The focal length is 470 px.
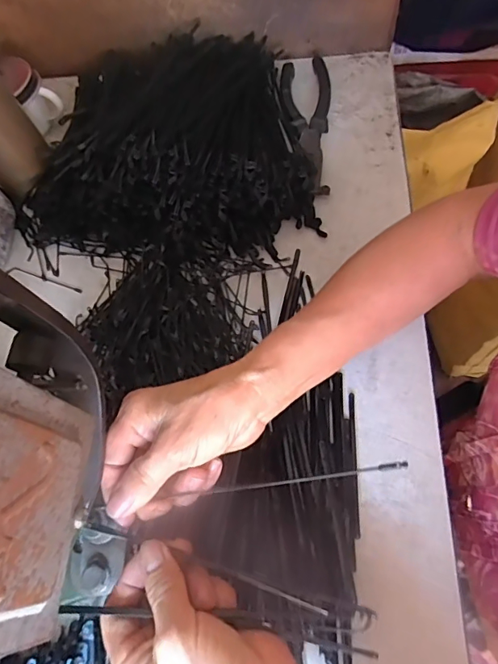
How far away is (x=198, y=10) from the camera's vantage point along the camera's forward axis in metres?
0.473

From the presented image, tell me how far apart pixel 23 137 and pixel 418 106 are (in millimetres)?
586

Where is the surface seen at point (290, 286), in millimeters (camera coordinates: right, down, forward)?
(37, -42, 415)

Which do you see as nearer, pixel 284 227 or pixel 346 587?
pixel 346 587

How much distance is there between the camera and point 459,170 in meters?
0.616

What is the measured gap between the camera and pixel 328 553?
323mm

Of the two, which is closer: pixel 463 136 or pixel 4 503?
pixel 4 503

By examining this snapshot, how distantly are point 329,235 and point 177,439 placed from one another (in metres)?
0.243

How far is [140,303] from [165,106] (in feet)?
0.672

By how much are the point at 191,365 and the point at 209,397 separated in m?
0.111

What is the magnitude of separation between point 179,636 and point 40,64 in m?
0.599

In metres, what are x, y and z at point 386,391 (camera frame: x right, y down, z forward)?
(0.106, 0.045, 0.364)

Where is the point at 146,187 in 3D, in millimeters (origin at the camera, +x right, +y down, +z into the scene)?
(-93, -133, 419)

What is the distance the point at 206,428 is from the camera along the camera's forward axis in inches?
10.55

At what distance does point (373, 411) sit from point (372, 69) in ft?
1.221

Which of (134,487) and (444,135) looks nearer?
(134,487)

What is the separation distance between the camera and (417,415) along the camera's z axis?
354 millimetres

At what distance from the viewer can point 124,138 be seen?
0.430 m

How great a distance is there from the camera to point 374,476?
13.47 inches

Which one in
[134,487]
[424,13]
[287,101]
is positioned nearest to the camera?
[134,487]

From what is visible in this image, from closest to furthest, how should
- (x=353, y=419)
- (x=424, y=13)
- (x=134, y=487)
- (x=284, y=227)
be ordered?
(x=134, y=487), (x=353, y=419), (x=284, y=227), (x=424, y=13)

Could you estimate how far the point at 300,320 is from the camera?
11.95 inches

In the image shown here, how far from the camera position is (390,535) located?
328 millimetres
